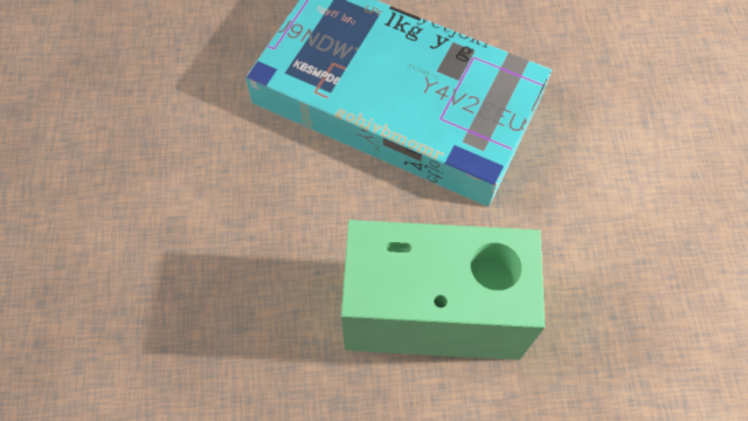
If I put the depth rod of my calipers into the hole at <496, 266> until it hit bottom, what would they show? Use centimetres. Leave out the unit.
2
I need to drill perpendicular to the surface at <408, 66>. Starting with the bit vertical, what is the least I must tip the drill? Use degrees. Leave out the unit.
0
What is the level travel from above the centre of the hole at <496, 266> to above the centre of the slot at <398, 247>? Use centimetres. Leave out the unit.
5
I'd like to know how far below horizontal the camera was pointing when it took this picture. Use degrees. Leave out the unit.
65
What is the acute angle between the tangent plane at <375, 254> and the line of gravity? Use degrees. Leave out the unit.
90
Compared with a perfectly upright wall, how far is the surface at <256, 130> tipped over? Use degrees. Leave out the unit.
90
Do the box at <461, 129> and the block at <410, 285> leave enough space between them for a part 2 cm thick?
Yep.
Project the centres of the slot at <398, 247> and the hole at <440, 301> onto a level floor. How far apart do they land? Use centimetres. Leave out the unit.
3
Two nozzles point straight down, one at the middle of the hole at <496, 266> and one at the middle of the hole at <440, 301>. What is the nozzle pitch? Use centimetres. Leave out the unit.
3
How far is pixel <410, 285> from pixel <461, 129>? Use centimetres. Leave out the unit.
11
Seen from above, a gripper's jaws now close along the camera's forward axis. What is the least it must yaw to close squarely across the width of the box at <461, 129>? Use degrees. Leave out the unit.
26
